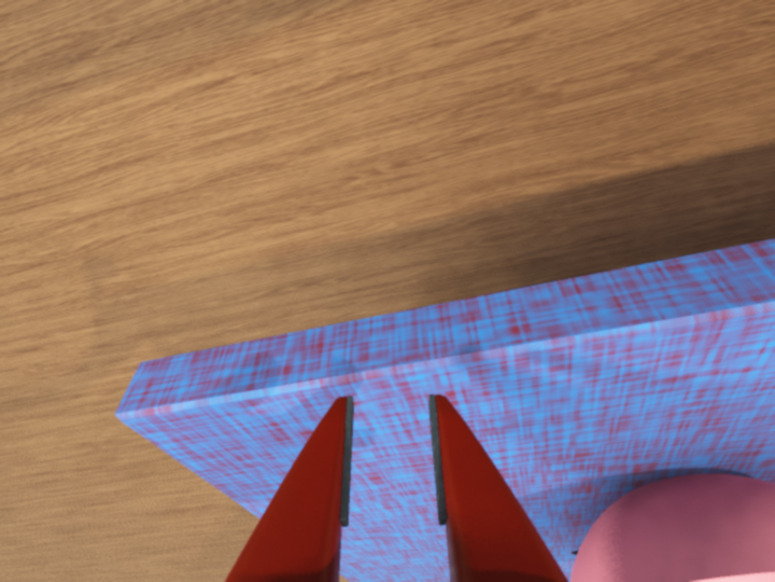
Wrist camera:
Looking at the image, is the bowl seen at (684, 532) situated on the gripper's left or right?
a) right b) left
a
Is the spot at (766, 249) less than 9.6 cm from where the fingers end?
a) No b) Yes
a
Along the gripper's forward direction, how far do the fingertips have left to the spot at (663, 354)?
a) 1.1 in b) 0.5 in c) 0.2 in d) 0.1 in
a
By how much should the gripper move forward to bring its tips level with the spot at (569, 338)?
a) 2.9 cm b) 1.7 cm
a
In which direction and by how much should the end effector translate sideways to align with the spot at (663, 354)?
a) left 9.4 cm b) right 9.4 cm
b
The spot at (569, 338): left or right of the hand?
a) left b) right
b
